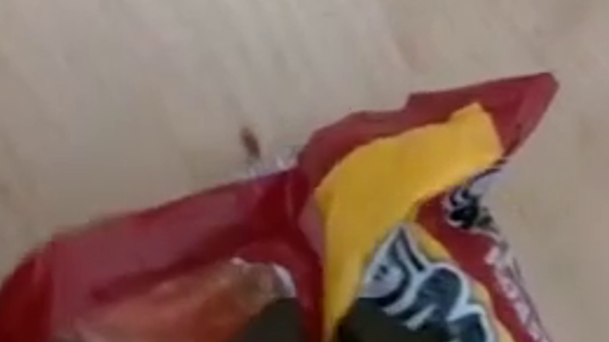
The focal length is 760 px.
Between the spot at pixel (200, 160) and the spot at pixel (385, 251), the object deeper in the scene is the spot at pixel (200, 160).
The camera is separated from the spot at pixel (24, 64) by 132 millimeters.
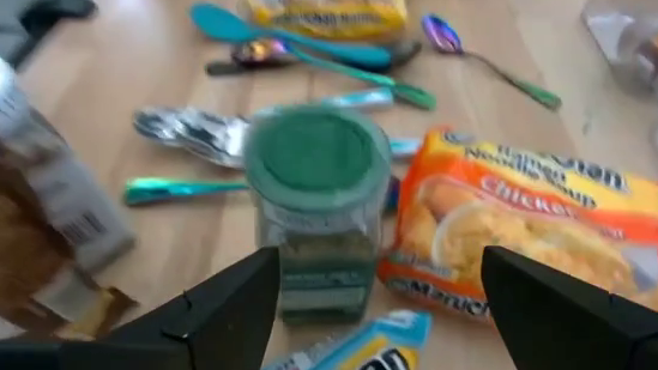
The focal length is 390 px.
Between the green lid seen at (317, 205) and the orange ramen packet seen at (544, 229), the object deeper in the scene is the orange ramen packet.
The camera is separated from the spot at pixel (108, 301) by 184 millimeters.
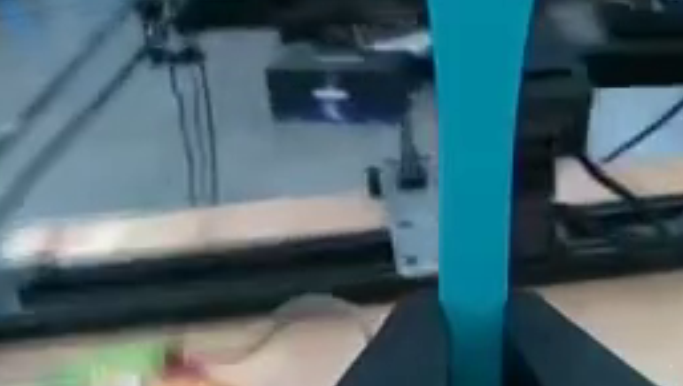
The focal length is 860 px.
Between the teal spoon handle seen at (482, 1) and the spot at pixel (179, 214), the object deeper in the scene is the spot at pixel (179, 214).
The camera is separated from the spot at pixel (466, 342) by 97 millimeters.
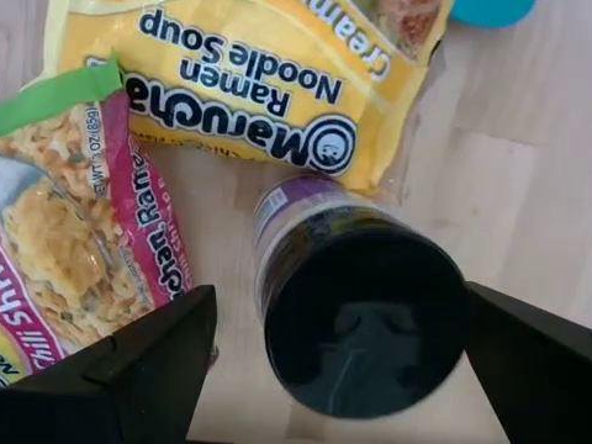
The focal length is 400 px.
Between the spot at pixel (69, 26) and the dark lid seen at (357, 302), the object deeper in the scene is the spot at pixel (69, 26).
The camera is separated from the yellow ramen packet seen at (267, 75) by 143 millimeters.
